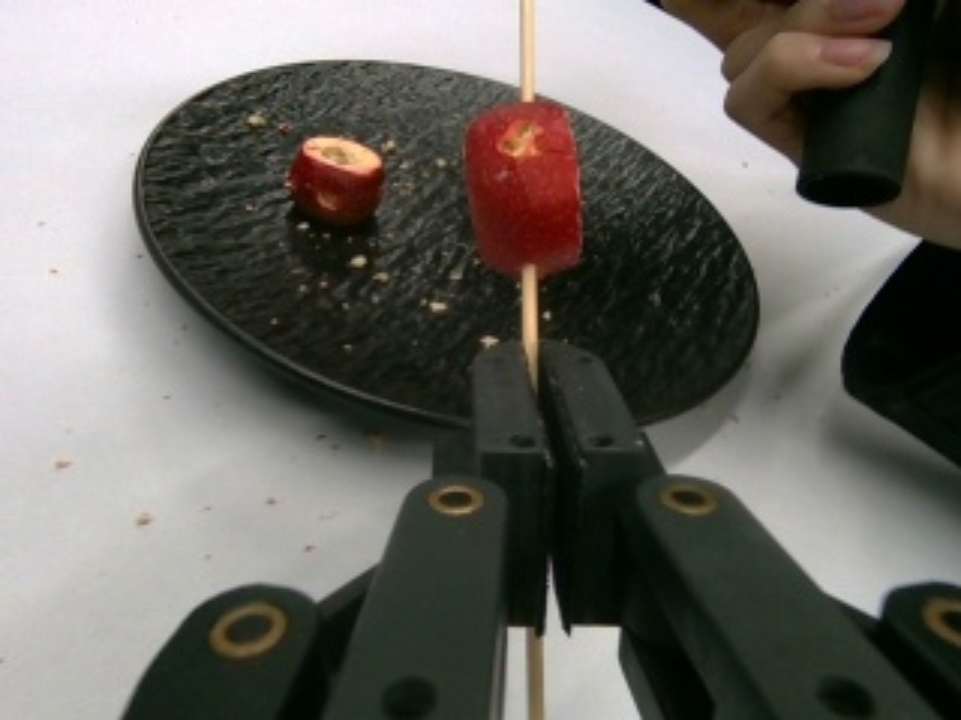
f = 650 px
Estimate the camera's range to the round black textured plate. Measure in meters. 0.229
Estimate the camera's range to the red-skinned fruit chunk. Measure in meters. 0.100
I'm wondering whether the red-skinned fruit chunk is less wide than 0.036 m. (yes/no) yes
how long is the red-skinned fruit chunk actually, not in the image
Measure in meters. 0.026
